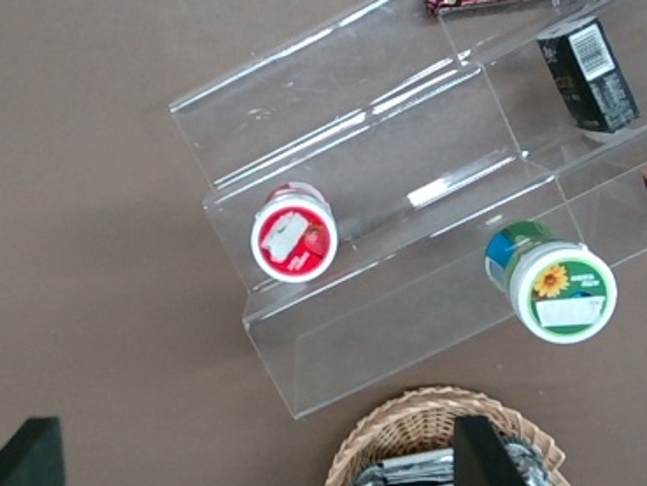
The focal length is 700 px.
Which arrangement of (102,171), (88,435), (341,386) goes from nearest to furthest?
1. (341,386)
2. (102,171)
3. (88,435)

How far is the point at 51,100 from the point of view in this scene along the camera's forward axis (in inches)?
22.10

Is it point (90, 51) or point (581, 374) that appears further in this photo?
point (581, 374)

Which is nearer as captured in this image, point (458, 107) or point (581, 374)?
point (458, 107)

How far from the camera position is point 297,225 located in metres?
0.412

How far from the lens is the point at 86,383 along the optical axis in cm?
62.3

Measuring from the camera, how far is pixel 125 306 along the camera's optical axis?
0.606 metres

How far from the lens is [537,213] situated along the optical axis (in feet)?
1.641

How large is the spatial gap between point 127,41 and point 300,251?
260 millimetres

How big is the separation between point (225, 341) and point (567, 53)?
1.190ft

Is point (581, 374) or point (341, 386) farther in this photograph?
point (581, 374)

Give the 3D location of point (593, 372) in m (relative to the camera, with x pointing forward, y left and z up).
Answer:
(0.623, -0.234, -0.112)

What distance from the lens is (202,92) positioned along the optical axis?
554 millimetres

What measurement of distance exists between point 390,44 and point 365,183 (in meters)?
0.115

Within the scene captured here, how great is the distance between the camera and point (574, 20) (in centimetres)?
43.8

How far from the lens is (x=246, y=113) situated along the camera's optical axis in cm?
56.1

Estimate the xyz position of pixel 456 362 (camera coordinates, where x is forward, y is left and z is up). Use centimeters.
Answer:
(62.1, -11.6, -10.3)

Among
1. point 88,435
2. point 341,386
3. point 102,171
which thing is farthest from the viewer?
point 88,435

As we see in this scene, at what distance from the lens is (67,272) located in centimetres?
59.8

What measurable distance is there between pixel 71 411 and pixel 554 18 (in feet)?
1.725

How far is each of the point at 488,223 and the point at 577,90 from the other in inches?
5.53

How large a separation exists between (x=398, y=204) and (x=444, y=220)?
4.2 centimetres

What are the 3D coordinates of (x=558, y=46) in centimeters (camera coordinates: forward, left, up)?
(44.6, -15.2, 12.7)
